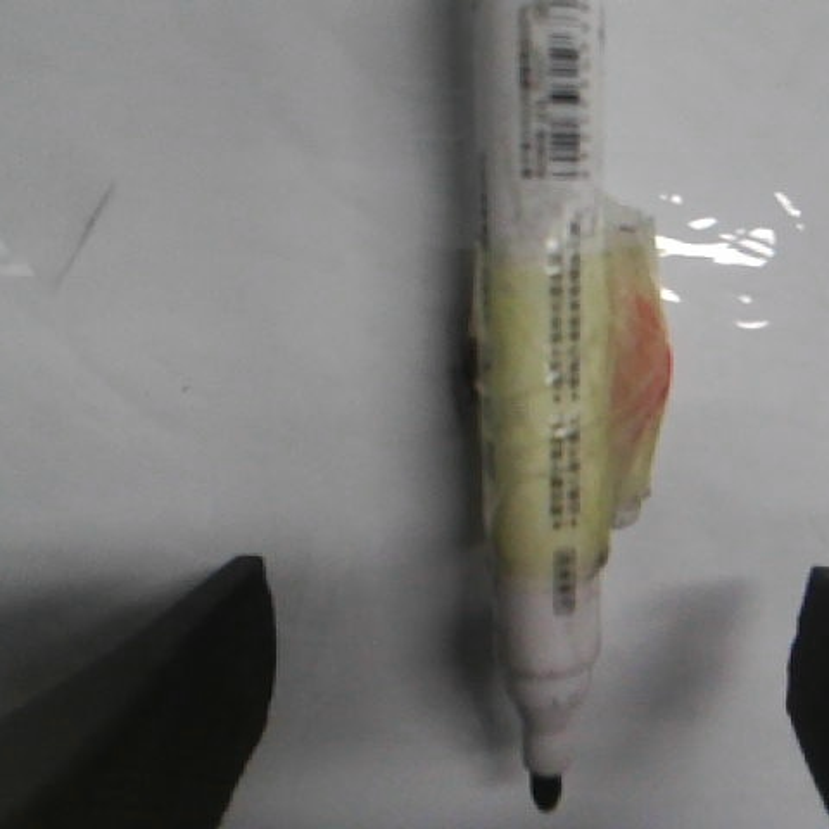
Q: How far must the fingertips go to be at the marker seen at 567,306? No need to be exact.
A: The Euclidean distance from the gripper fingertips to the marker seen at 567,306 is 4 centimeters.
